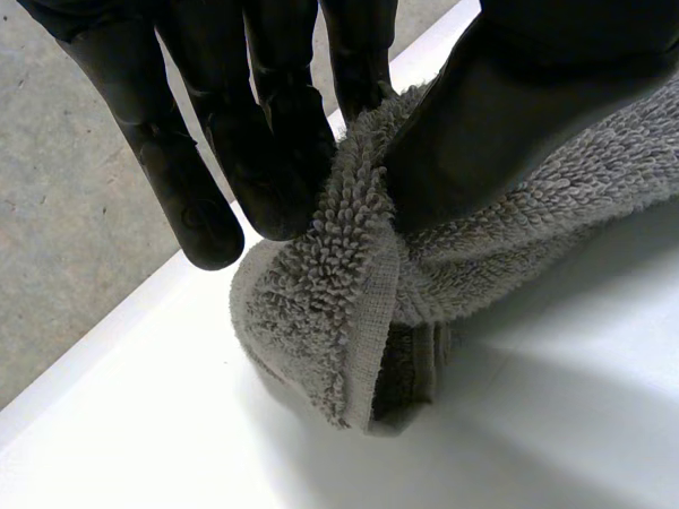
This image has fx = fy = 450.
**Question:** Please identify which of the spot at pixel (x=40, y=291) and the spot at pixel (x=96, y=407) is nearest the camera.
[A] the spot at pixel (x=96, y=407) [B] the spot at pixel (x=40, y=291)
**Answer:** A

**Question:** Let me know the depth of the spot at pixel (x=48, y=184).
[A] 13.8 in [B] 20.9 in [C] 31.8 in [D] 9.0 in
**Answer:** B

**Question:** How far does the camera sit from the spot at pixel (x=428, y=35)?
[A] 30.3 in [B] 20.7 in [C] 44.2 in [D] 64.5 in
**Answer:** A

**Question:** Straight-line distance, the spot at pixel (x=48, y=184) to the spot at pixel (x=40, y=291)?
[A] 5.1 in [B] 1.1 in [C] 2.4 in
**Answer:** A

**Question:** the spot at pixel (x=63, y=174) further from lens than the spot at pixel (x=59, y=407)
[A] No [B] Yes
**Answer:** B

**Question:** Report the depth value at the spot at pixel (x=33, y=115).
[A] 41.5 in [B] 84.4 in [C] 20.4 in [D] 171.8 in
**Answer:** C

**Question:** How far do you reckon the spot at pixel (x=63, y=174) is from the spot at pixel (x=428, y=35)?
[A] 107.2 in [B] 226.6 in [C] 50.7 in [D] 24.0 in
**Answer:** D

